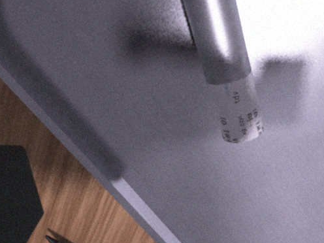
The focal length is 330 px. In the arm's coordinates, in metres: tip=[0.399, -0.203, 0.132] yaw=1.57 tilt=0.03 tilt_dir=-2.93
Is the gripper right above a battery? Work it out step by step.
Battery: pixel (224, 56)
Spot straight below the gripper: (201, 86)
Error right in the picture ≈ 0.010 m
Error up in the picture ≈ 0.020 m
Picture right, in the arm's axes = (cos(yaw), sin(yaw)) = (cos(1.57), sin(1.57)) = (0.001, 1.000)
Picture up, in the arm's axes = (-sin(yaw), cos(yaw)) = (-1.000, 0.001)
Move = error right × picture right + error up × picture up = 0.010 × (0.001, 1.000) + 0.020 × (-1.000, 0.001) = (-0.020, 0.010) m
Target = tip + move = (0.399, -0.203) + (-0.020, 0.010) = (0.379, -0.193) m
Length of the move = √((-0.020)² + 0.010²) = 0.022 m
Lined up (within 0.02 m)? 0.022 ≥ 0.02, so no
